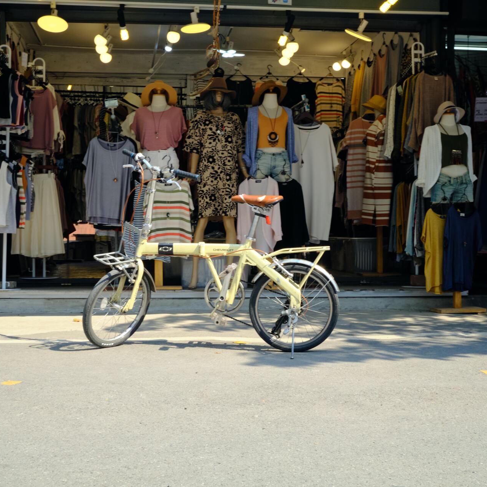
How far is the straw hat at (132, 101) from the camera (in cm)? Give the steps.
Edge pixels: (123, 96), (141, 106)
Actual size: about 28.9 cm
Size in the image = sqrt((141 - 123)^2 + (106 - 96)^2) = 21 px
Focal length: about 670 px
Depth = focal length * actual size / size in the image = 670 * 28.9 / 21 = 922.0 cm
